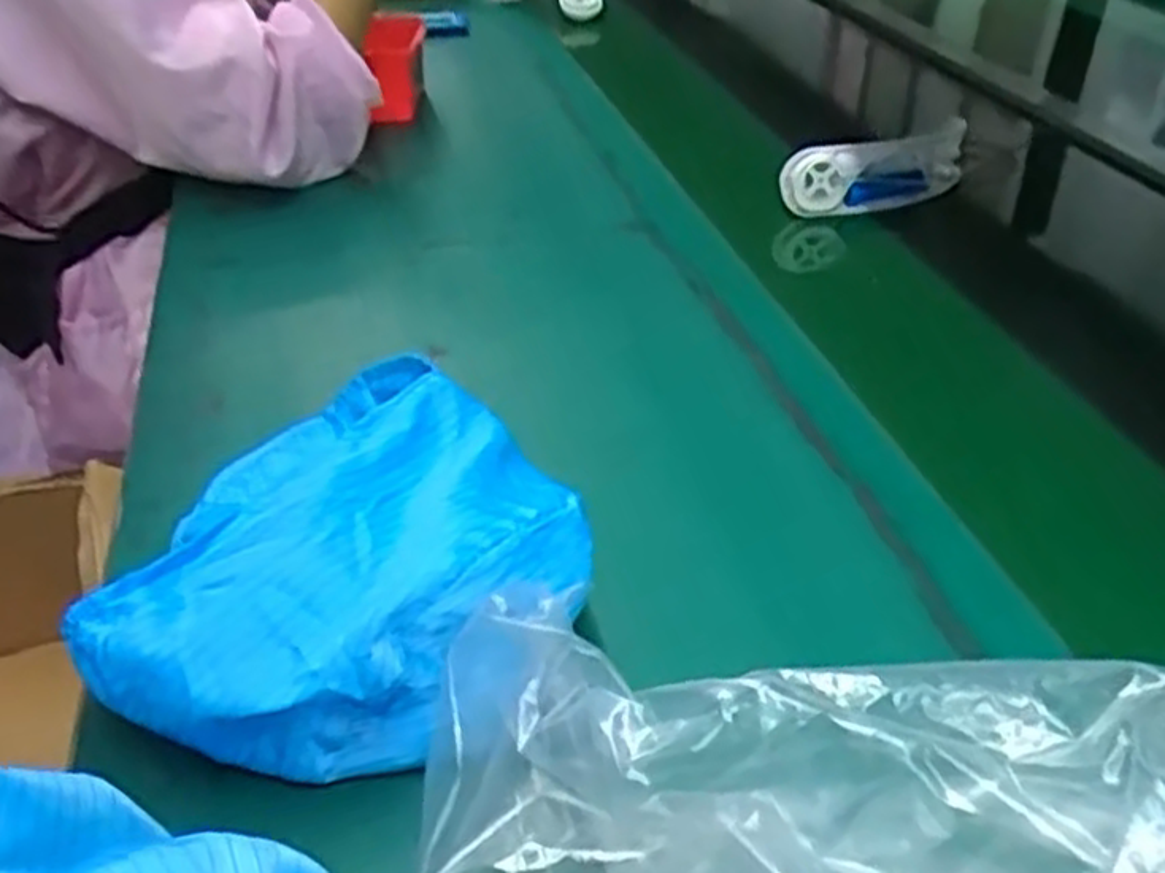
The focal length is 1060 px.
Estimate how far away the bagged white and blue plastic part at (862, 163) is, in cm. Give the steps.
Opposite edges: (779, 192), (961, 155)
Actual size ≈ 14.7 cm
Apparent size = sqrt((961 - 779)^2 + (192 - 155)^2) = 186 px
Depth = focal length * actual size / apparent size = 1060 * 14.7 / 186 = 83.8 cm
